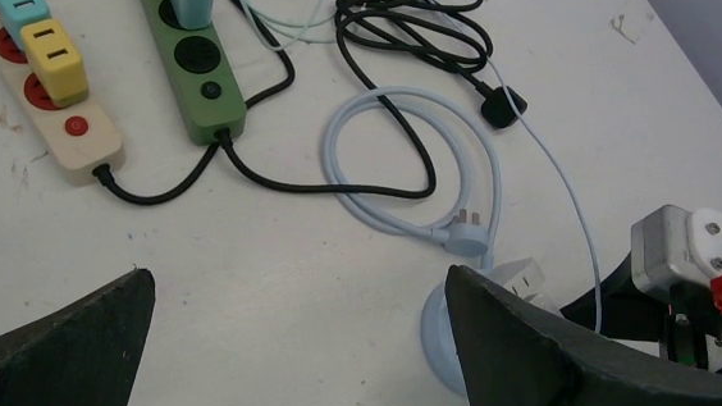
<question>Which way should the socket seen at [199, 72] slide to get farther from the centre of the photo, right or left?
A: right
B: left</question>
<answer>B</answer>
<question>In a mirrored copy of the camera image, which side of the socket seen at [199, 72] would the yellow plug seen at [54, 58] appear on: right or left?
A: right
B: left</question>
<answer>A</answer>
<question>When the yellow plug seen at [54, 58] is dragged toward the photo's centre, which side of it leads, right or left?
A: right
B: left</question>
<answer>A</answer>
